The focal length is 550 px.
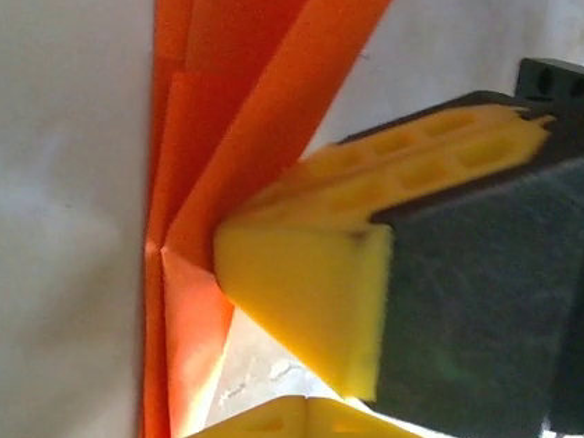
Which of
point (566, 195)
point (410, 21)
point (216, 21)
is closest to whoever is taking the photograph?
point (566, 195)

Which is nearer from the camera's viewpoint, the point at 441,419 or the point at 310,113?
the point at 441,419

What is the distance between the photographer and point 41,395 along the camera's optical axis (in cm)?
8.9

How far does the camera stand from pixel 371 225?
0.269 ft

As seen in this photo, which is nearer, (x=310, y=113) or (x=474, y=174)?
(x=474, y=174)

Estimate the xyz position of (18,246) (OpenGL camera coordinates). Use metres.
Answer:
(-0.040, -0.004, -0.081)

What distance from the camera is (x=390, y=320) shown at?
86mm

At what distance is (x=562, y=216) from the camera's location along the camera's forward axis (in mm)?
81

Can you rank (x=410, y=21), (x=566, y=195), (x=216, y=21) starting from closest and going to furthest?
(x=566, y=195), (x=216, y=21), (x=410, y=21)

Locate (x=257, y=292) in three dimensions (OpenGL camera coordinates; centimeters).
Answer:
(-0.6, -1.4, -10.1)

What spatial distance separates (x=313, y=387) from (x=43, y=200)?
3.75 inches

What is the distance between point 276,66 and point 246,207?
2.8 centimetres

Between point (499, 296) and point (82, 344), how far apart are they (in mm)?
69

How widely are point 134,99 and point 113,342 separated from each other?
4.3cm

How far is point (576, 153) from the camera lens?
0.08 m

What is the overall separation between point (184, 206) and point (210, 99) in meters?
0.02

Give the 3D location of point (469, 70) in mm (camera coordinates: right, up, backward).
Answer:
(61, 51, -187)

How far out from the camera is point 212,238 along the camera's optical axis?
107 mm

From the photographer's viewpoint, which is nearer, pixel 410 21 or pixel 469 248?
pixel 469 248

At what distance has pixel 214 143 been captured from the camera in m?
0.10

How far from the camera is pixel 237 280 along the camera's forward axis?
0.341 feet

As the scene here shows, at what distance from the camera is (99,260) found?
0.09m

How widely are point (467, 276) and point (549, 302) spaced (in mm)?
15
